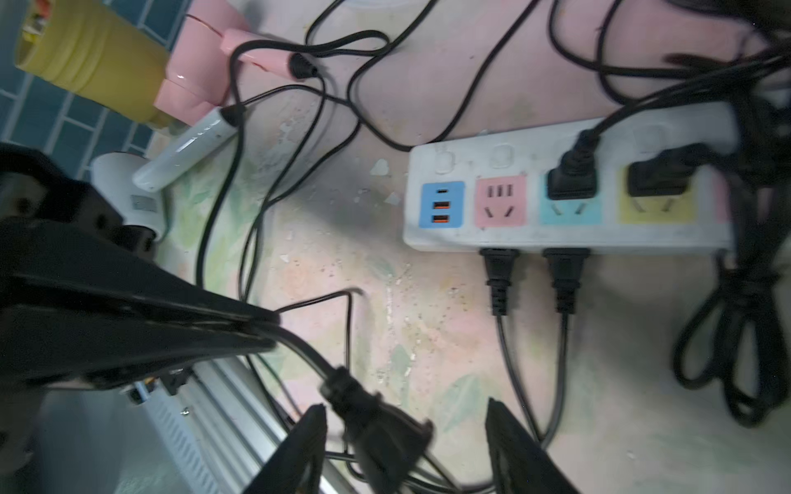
How far is it from the fingertips to the strip seen at [569, 233]? Answer: About 14.7 centimetres
